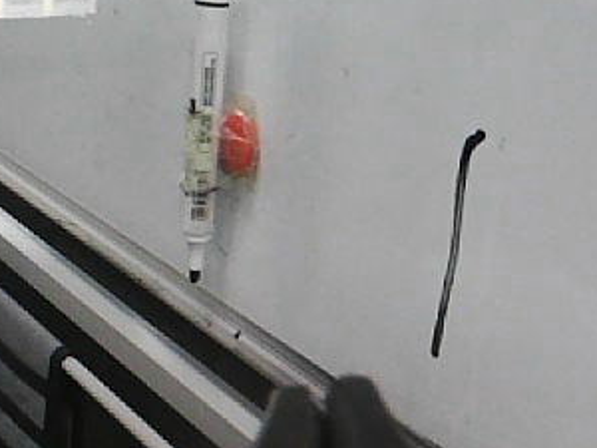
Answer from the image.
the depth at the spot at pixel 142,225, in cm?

51.9 cm or so.

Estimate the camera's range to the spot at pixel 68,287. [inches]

The depth is 23.2 in.

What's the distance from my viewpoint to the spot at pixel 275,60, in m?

About 0.408 m.

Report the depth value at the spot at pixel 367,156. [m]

The camera is 0.372 m from the spot at pixel 367,156.

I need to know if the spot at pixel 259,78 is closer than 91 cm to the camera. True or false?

True

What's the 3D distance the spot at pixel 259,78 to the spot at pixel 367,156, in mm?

About 73 mm apart.

